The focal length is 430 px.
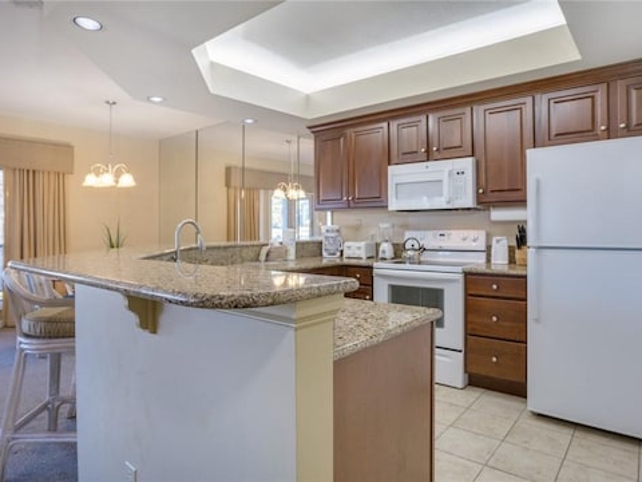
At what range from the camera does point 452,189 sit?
3370 mm

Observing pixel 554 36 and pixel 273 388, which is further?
pixel 554 36

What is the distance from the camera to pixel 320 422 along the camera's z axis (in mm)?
922

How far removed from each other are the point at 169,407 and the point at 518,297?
7.67 ft

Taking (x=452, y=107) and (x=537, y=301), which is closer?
(x=537, y=301)

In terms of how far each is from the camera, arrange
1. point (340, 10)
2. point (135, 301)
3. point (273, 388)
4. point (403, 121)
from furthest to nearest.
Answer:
point (403, 121)
point (340, 10)
point (135, 301)
point (273, 388)

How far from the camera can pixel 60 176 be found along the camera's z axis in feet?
17.2

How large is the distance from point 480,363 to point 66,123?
17.3 ft

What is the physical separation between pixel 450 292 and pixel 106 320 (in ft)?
7.47

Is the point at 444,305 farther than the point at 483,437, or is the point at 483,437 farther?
the point at 444,305

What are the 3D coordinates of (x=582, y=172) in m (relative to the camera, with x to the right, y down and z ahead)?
(1.43, -0.38, 2.35)

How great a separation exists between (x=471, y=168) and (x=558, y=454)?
199 centimetres

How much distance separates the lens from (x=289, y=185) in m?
5.30

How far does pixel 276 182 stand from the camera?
17.5ft

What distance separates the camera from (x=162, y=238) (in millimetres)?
6281

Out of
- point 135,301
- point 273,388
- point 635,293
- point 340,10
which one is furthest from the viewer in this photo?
point 340,10

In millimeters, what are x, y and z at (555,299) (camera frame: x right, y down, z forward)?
(1348, 334, 2456)

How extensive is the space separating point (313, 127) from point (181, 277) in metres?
3.48

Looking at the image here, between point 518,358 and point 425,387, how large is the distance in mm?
1715

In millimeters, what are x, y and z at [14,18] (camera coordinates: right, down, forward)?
(-1909, -1385, 2684)

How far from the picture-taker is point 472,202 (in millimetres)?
3297

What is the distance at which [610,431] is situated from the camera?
93.1 inches

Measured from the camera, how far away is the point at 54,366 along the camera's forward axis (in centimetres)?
222
